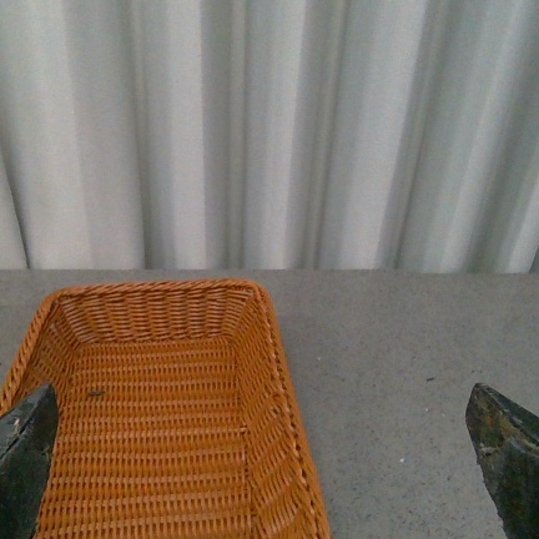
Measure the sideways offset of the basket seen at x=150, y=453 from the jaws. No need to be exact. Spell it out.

six centimetres left

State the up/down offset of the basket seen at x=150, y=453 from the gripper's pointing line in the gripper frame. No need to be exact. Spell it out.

twenty-seven centimetres down

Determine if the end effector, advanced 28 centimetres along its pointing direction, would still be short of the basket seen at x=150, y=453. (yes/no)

no

